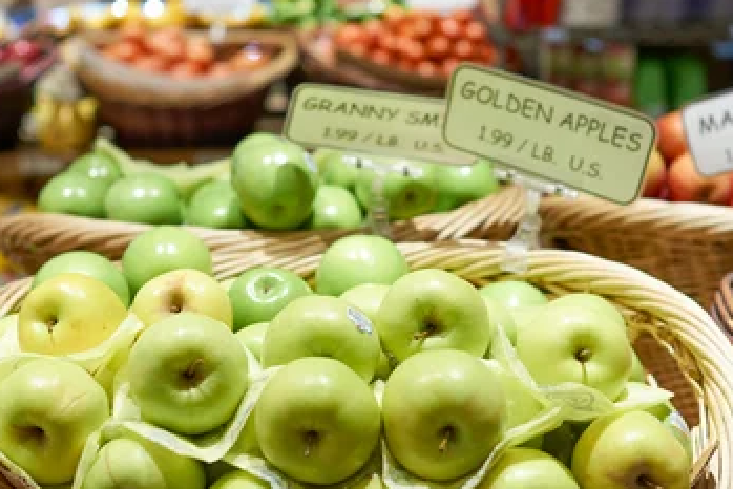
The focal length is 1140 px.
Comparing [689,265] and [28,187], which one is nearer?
[689,265]

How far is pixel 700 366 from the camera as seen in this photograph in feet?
3.75

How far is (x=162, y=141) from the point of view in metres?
3.11

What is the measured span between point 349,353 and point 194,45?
2566 mm

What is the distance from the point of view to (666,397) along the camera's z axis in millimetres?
1040

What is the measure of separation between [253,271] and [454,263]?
259 millimetres

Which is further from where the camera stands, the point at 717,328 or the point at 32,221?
the point at 32,221

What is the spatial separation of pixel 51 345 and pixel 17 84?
2101 mm

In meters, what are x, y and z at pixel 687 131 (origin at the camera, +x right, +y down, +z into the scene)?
(0.44, -0.16, 1.57)

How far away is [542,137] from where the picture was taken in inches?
53.1

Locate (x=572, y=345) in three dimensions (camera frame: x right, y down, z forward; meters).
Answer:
(0.19, 0.09, 1.05)

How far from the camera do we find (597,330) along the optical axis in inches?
41.3

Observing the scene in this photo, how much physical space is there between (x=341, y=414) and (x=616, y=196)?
54 cm

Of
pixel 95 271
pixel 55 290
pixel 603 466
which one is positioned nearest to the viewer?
pixel 603 466

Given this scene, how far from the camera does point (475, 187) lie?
177cm

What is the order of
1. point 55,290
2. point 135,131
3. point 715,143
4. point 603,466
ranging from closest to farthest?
point 603,466 → point 55,290 → point 715,143 → point 135,131

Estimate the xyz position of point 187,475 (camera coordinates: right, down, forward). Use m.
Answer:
(-0.15, 0.19, 0.95)

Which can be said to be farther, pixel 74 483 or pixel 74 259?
pixel 74 259

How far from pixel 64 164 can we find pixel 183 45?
1.72 feet

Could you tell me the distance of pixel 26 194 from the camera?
3.23 metres

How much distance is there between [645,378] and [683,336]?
0.09 meters

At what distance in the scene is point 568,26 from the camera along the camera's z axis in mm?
3766

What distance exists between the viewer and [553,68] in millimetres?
3983
